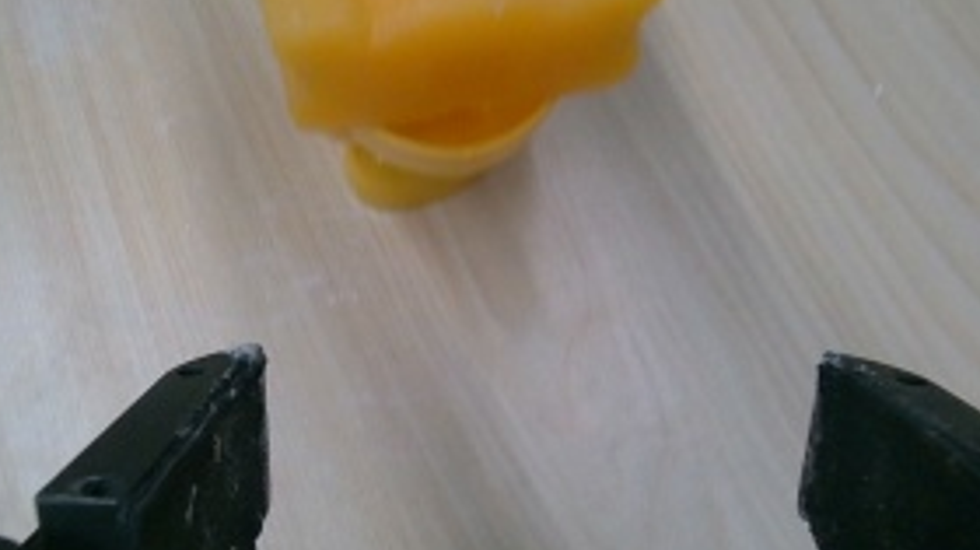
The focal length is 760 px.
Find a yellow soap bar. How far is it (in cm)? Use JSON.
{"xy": [449, 15], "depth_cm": 12.9}
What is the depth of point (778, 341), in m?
0.203
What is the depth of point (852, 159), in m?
0.223
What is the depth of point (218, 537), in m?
0.080
